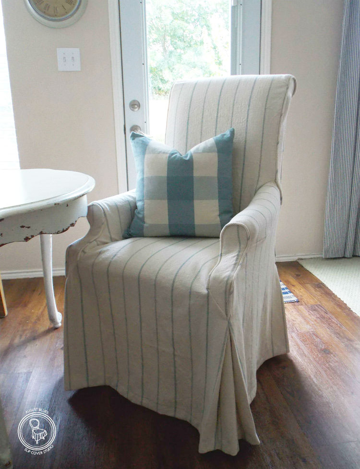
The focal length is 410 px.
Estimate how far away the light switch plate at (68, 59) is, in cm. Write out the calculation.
Edge pixels: (57, 59), (80, 59)
True span: about 11.8 cm
Apparent span = 80 - 57 = 23 px
Depth = focal length * true span / apparent span = 410 * 11.8 / 23 = 210.3 cm
